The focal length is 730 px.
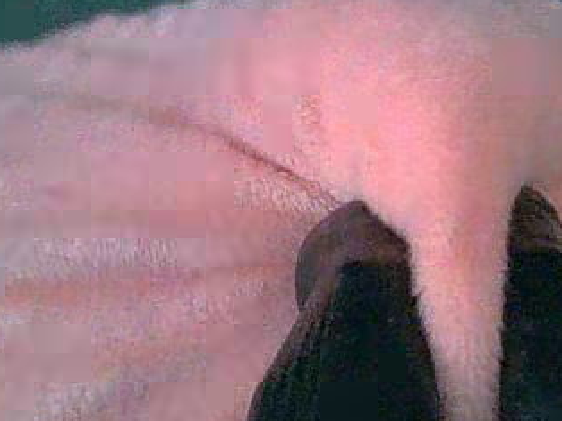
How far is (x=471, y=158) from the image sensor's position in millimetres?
70

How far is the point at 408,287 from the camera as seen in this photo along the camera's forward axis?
0.067 m

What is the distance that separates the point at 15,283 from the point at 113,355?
0.075ft

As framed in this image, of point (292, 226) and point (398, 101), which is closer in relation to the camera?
point (398, 101)

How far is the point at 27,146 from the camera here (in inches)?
5.45

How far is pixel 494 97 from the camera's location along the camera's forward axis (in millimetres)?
76

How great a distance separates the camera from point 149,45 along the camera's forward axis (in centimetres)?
14.6

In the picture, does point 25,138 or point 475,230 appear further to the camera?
point 25,138

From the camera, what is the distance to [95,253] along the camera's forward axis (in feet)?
0.371

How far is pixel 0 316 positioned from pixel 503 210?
7.5 centimetres

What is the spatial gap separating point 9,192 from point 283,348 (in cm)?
7.8

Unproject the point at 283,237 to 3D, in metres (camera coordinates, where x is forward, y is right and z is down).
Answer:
(0.103, 0.001, 0.004)

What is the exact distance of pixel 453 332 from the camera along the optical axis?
0.063 metres

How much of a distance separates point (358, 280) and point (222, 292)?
0.124ft

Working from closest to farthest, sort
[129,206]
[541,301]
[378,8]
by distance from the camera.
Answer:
[541,301] → [378,8] → [129,206]

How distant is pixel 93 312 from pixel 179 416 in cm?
2.3

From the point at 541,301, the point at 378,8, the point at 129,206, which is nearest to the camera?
the point at 541,301

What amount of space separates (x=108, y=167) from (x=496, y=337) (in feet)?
0.267

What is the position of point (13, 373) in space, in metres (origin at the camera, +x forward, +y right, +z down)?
(0.102, -0.035, 0.021)

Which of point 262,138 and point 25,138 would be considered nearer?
point 262,138

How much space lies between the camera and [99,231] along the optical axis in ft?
0.378

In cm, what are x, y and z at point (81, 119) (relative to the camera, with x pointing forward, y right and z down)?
(13.9, -3.7, -1.7)

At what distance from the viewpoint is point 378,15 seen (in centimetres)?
9.3
